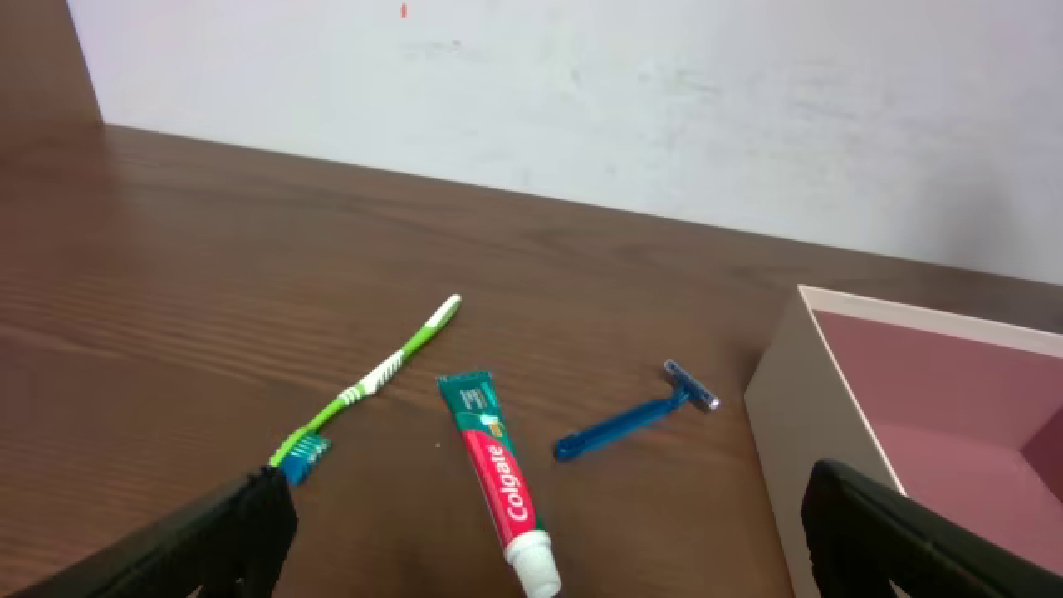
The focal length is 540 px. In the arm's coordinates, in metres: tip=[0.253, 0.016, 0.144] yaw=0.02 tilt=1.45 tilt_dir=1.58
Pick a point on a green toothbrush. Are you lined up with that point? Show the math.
Green toothbrush: at (304, 447)
Where the gripper would land if lowered vertically: below the image
Offset right in the image ~ -0.097 m
Offset up in the image ~ 0.128 m
Image right, in the arm's axes = (cos(yaw), sin(yaw)) = (cos(0.02), sin(0.02)) = (1.000, 0.020)
Image up, in the arm's axes = (-sin(yaw), cos(yaw)) = (-0.020, 1.000)
Move = offset right * image right + offset up * image up = -0.097 * (1.000, 0.020) + 0.128 * (-0.020, 1.000) = (-0.100, 0.126) m
Target = tip + move = (0.253, 0.016) + (-0.100, 0.126) = (0.153, 0.142) m
Length of the move = sqrt((-0.100)**2 + 0.126**2) = 0.161 m
Lined up (within 0.02 m)? 0.161 >= 0.02, so no
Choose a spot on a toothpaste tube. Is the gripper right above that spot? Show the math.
Toothpaste tube: at (467, 389)
Where the gripper would land if lowered vertically: below the image
Offset right in the image ~ -0.019 m
Offset up in the image ~ 0.180 m
Image right, in the arm's axes = (cos(yaw), sin(yaw)) = (cos(0.02), sin(0.02)) = (1.000, 0.020)
Image up, in the arm's axes = (-sin(yaw), cos(yaw)) = (-0.020, 1.000)
Move = offset right * image right + offset up * image up = -0.019 * (1.000, 0.020) + 0.180 * (-0.020, 1.000) = (-0.023, 0.180) m
Target = tip + move = (0.253, 0.016) + (-0.023, 0.180) = (0.230, 0.196) m
Length of the move = sqrt((-0.023)**2 + 0.180**2) = 0.181 m
Lined up (within 0.02 m)? 0.181 >= 0.02, so no
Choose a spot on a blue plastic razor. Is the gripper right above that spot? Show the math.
Blue plastic razor: at (618, 426)
Where the gripper would land if lowered vertically: below the image
Offset right in the image ~ 0.073 m
Offset up in the image ~ 0.169 m
Image right, in the arm's axes = (cos(yaw), sin(yaw)) = (cos(0.02), sin(0.02)) = (1.000, 0.020)
Image up, in the arm's axes = (-sin(yaw), cos(yaw)) = (-0.020, 1.000)
Move = offset right * image right + offset up * image up = 0.073 * (1.000, 0.020) + 0.169 * (-0.020, 1.000) = (0.070, 0.170) m
Target = tip + move = (0.253, 0.016) + (0.070, 0.170) = (0.323, 0.186) m
Length of the move = sqrt(0.070**2 + 0.170**2) = 0.184 m
Lined up (within 0.02 m)? 0.184 >= 0.02, so no
